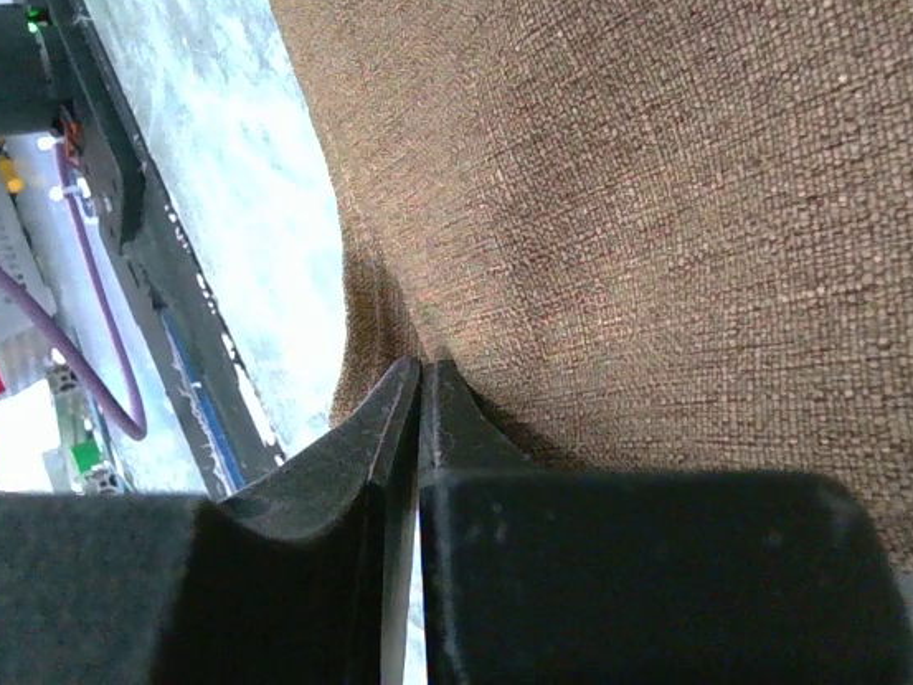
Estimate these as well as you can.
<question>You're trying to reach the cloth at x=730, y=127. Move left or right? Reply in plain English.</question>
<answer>I'd say right.</answer>
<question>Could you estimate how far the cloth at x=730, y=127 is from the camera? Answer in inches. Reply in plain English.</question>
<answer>I'd say 3.4 inches.</answer>
